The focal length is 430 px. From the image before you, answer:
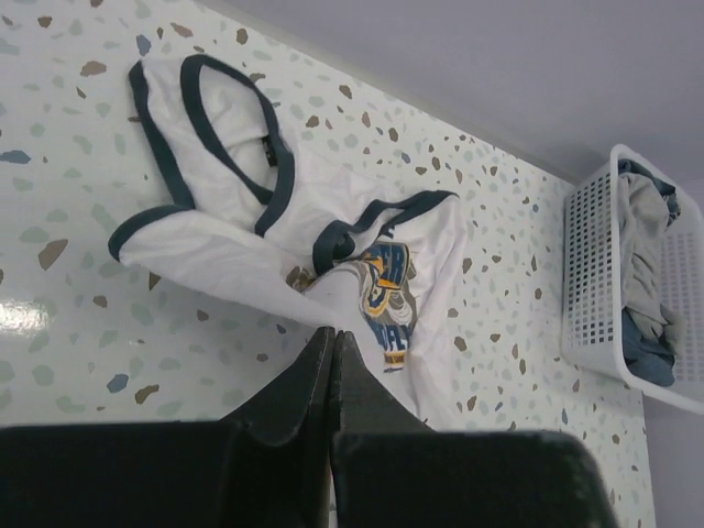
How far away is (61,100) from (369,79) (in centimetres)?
33.6

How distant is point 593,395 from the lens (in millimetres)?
633

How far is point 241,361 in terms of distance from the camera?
1.254 feet

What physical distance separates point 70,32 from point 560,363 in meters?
0.681

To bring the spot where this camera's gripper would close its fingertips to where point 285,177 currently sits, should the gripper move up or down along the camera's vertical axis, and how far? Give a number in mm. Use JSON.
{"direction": "up", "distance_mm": 111}

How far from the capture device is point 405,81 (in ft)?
1.847

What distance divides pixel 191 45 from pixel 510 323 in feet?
1.630

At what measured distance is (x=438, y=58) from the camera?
526 mm

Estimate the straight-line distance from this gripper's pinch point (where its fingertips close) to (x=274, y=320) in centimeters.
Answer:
26.9

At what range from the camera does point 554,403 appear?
23.07 inches

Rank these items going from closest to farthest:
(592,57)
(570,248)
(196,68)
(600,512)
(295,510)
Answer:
(600,512)
(295,510)
(196,68)
(592,57)
(570,248)

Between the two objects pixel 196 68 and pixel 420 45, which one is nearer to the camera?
pixel 196 68

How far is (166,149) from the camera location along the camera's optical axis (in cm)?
37.8

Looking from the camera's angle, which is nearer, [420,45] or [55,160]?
[55,160]

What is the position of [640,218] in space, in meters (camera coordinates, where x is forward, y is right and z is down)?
(0.631, 0.419, -0.073)

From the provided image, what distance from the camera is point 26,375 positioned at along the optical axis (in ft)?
0.993

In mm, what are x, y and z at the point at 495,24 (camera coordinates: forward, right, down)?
(473, 152, -270)

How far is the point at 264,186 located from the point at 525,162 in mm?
438

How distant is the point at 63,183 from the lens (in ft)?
1.114

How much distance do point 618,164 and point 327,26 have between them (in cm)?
45.5

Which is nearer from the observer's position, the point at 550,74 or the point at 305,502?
the point at 305,502

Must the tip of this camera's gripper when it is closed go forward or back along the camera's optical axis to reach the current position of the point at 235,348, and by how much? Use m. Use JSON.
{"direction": "forward", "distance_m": 0.234}

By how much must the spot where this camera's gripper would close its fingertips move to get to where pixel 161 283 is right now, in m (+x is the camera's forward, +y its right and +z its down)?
(0.213, -0.159, -0.011)

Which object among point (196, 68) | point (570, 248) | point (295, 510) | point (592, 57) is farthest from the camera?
point (570, 248)

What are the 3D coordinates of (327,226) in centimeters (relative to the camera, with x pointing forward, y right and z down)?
(41.8, -3.1, -4.0)

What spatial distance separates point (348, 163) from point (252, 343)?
0.229 m

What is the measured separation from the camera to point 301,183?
429mm
